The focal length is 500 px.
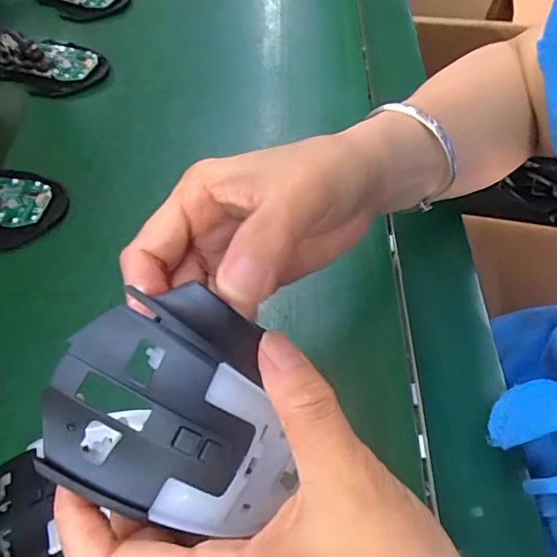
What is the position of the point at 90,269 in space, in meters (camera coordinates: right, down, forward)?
(-0.134, -0.006, 0.354)

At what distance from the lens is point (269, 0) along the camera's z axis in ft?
1.759

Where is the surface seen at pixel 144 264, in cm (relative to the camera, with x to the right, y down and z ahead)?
(-5.1, -0.5, 19.1)

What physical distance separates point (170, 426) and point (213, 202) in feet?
0.289

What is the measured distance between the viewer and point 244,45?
48.4cm

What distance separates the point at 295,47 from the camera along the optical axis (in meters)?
0.502

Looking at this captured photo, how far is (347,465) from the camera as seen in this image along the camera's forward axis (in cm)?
15.3

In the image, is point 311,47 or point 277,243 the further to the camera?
point 311,47

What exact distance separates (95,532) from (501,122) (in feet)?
1.016

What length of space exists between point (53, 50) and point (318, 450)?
18.96 inches

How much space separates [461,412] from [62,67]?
452mm

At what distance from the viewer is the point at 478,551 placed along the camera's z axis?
243mm

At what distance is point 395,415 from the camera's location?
320mm

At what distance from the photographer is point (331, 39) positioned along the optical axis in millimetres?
515

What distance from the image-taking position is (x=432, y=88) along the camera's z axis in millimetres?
311

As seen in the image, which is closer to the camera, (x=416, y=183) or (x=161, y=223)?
(x=161, y=223)

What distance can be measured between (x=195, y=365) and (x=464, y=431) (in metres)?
0.180

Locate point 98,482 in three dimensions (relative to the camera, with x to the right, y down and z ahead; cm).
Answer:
(-5.6, 6.3, 15.5)

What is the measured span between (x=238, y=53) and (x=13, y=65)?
8.36 inches

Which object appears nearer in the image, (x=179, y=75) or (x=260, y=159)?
(x=260, y=159)

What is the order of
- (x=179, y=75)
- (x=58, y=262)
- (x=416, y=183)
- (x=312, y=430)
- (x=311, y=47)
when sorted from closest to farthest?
(x=312, y=430)
(x=416, y=183)
(x=58, y=262)
(x=179, y=75)
(x=311, y=47)

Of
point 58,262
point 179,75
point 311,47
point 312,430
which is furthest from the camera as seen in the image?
point 311,47

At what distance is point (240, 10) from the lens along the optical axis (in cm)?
52.1
